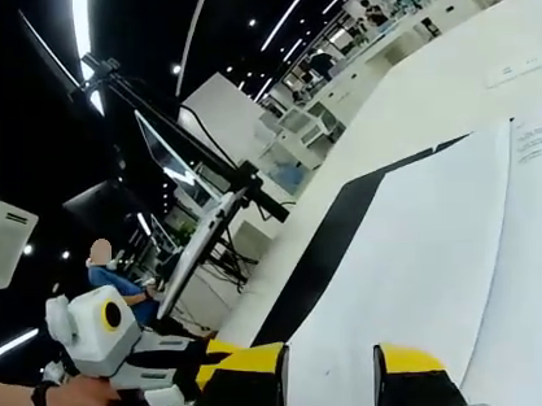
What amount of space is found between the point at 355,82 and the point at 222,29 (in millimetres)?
2790

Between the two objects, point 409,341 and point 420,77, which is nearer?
point 409,341

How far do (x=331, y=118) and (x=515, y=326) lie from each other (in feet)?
10.570

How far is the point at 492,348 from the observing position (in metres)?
0.085

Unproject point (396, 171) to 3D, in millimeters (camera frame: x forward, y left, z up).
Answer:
(315, -154, 41)

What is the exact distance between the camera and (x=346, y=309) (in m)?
0.218

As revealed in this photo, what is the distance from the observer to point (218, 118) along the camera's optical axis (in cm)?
443.0

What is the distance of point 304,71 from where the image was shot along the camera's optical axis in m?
5.058

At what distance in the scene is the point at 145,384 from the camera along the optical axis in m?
0.169

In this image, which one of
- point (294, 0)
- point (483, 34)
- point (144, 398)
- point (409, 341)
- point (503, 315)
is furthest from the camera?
point (294, 0)

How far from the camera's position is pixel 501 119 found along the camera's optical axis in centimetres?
19.5

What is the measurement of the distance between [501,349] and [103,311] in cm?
28.1

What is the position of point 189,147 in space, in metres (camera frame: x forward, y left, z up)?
(0.618, 0.193, 0.131)

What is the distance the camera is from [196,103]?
14.606ft

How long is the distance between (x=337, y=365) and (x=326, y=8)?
6262 millimetres

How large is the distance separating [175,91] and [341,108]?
9.866 feet

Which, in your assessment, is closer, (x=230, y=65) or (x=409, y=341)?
(x=409, y=341)

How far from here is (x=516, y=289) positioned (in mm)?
92

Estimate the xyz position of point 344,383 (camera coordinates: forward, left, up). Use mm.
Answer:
(157, -47, -126)

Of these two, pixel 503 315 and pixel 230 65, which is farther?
pixel 230 65

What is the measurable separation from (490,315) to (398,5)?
6.095m

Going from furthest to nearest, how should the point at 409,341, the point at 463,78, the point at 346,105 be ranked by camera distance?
the point at 346,105
the point at 463,78
the point at 409,341

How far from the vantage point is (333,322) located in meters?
0.222
